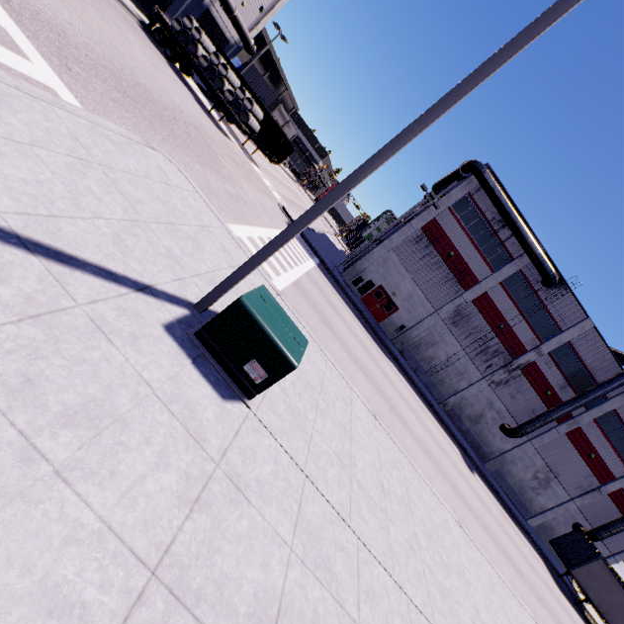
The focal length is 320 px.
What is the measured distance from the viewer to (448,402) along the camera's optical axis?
1213 inches

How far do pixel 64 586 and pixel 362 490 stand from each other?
5.35 metres

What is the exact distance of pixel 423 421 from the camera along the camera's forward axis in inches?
756

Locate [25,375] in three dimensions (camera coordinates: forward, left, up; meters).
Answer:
(2.63, 2.38, -0.53)

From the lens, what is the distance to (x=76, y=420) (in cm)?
274

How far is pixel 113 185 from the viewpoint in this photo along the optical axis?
5616 millimetres

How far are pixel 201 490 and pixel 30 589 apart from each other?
152 cm

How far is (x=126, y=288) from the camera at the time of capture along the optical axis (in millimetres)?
4272

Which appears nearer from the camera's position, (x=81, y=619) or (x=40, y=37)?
(x=81, y=619)

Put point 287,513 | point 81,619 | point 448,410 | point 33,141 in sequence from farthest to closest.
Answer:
point 448,410 > point 33,141 > point 287,513 > point 81,619

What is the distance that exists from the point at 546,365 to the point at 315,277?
81.0 ft

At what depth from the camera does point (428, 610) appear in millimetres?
5649

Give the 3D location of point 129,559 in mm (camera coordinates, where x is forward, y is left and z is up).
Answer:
(2452, 1421, -1922)

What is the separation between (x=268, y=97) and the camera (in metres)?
53.5

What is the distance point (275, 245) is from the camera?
4948 millimetres

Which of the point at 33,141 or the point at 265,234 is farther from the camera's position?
the point at 265,234

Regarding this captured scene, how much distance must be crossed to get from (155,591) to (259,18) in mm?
43841

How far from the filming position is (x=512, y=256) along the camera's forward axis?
2735cm

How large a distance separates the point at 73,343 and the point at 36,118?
13.9 feet

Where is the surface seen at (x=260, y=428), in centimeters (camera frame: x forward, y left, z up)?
(486, 79, -180)

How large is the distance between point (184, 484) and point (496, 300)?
30.9 metres

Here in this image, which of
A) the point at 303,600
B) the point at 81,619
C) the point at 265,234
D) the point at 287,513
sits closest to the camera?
the point at 81,619
